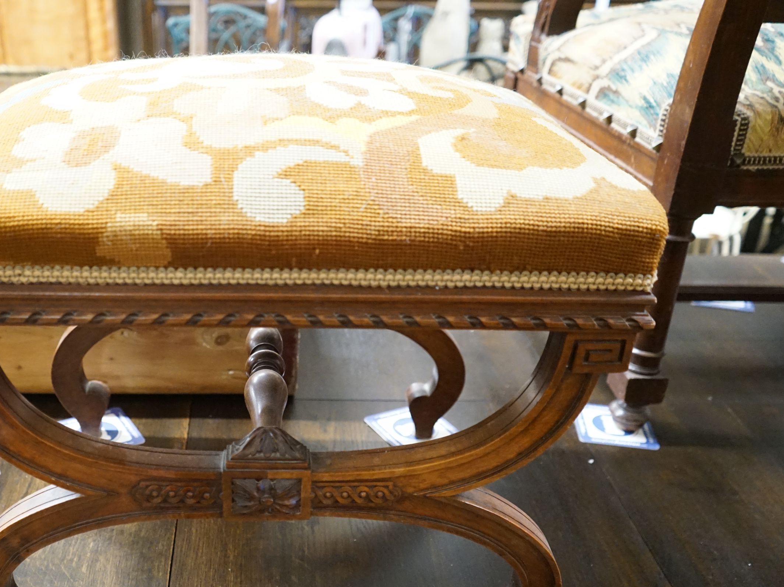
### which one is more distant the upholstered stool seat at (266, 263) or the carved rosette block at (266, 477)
the carved rosette block

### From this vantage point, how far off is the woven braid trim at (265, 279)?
68.7 centimetres

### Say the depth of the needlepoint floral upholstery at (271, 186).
68.0 centimetres

